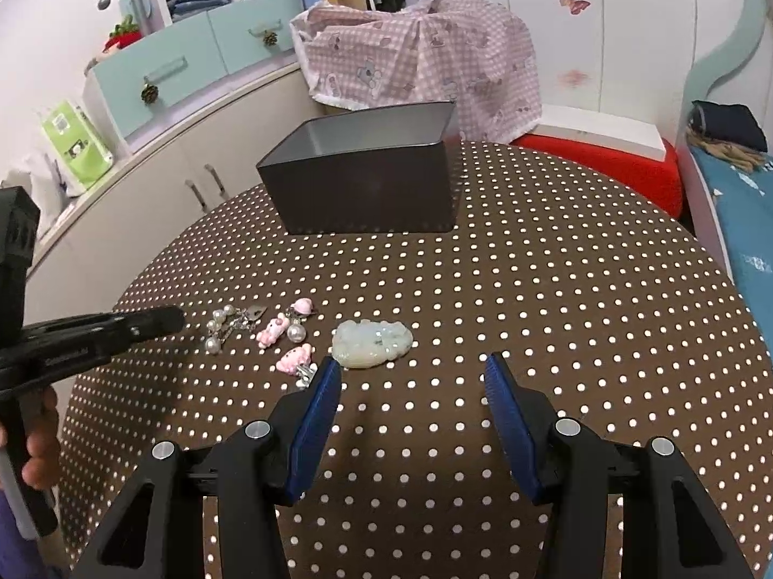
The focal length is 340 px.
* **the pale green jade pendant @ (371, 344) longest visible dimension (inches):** 1.7
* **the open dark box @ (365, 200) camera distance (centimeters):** 22.8
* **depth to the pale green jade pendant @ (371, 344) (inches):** 6.8
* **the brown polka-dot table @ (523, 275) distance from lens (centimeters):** 19.5
